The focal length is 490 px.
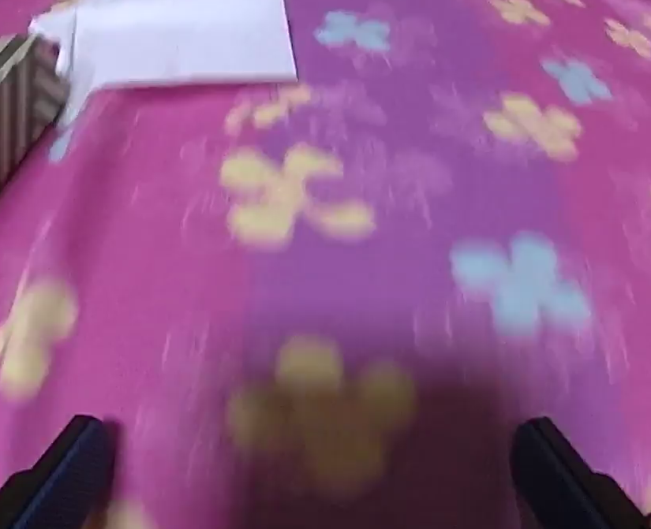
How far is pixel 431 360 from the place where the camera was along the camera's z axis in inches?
5.25

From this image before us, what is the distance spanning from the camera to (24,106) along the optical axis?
0.162m

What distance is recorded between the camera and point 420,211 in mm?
162

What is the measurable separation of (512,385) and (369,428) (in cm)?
4.4

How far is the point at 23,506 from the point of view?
6.8 centimetres

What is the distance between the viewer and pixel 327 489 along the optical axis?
114mm

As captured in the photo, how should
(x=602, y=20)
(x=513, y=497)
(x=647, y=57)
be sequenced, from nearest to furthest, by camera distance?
(x=513, y=497)
(x=647, y=57)
(x=602, y=20)

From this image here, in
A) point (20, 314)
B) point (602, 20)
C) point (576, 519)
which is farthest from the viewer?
point (602, 20)

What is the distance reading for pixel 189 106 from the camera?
0.189 meters

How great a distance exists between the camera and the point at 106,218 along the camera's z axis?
15.6 centimetres

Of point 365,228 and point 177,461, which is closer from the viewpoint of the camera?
point 177,461

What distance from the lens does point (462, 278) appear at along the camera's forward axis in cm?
14.8

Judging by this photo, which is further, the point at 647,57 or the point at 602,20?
the point at 602,20

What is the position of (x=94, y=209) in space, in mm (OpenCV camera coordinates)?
(-80, -20, 153)

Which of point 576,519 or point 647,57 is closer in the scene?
point 576,519

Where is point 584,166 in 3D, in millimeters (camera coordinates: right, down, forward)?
(108, -41, 178)

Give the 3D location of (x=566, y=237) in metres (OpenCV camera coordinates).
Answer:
(0.086, -0.010, 0.158)

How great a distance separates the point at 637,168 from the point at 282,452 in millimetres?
186

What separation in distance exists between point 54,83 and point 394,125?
14.5 cm

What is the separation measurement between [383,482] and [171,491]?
5.6cm

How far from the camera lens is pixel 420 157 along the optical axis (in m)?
0.176

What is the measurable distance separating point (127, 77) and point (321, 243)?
0.369 feet

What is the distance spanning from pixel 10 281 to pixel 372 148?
0.465 feet
